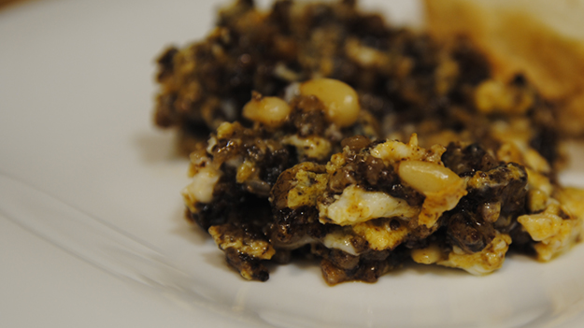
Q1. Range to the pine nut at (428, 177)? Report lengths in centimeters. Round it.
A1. 13 centimeters.

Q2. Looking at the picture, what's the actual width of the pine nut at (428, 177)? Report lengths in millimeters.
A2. 6 millimeters.

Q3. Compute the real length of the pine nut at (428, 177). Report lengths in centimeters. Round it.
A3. 1 centimeter.

